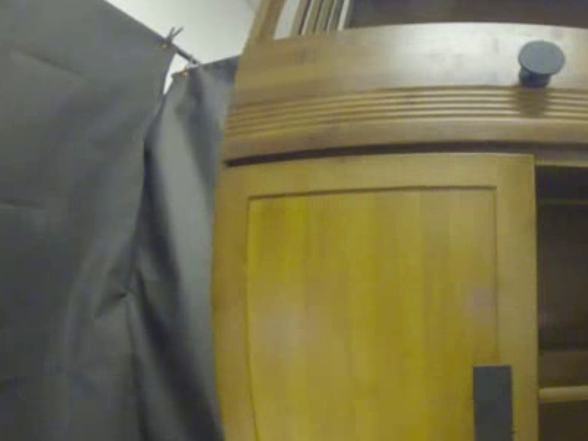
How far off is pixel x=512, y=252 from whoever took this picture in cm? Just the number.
35.8
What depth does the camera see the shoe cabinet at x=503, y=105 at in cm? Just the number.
39.0
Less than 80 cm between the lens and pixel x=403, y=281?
yes
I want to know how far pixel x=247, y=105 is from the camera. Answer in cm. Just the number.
47.0
